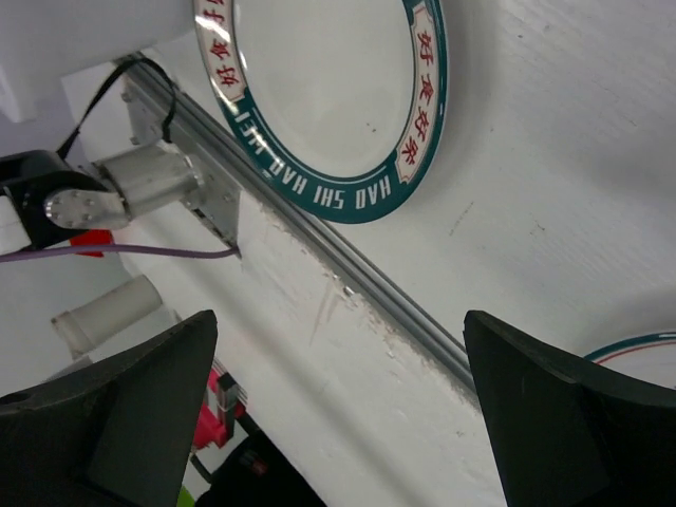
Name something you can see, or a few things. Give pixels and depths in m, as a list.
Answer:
- dull metal rail [407, 322]: 0.320 m
- matt white desk [549, 158]: 0.185 m

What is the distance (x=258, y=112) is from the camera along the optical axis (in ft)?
0.99

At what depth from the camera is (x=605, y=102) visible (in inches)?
6.27

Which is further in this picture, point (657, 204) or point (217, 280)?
point (217, 280)

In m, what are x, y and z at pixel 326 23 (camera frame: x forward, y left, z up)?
(0.231, 0.009, 0.130)

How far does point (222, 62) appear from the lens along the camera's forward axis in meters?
0.29

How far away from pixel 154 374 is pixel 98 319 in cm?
80.0

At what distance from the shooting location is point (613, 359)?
20.6 cm

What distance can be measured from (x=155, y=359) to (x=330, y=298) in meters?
0.27

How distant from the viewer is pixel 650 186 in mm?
163

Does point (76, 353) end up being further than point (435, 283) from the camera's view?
Yes

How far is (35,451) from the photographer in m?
0.06

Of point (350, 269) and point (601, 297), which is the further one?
point (350, 269)

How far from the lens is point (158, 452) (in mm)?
102

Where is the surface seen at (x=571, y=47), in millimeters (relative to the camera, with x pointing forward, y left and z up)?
(158, -88, 80)

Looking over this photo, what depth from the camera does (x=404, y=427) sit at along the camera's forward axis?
0.40 metres

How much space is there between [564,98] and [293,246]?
0.25m

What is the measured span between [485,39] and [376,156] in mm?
90
